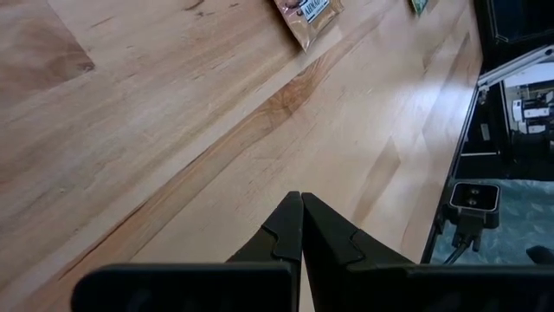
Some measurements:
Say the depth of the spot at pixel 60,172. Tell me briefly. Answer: The spot at pixel 60,172 lies at roughly 83mm from the camera.
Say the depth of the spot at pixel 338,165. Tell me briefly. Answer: The spot at pixel 338,165 lies at roughly 184mm from the camera.
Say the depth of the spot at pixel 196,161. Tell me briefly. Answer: The spot at pixel 196,161 lies at roughly 114mm from the camera.
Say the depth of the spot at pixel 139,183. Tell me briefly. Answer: The spot at pixel 139,183 lies at roughly 98mm from the camera.
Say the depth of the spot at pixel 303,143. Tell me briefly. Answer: The spot at pixel 303,143 lies at roughly 161mm from the camera.
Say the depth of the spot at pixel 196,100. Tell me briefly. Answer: The spot at pixel 196,100 lies at roughly 115mm from the camera.
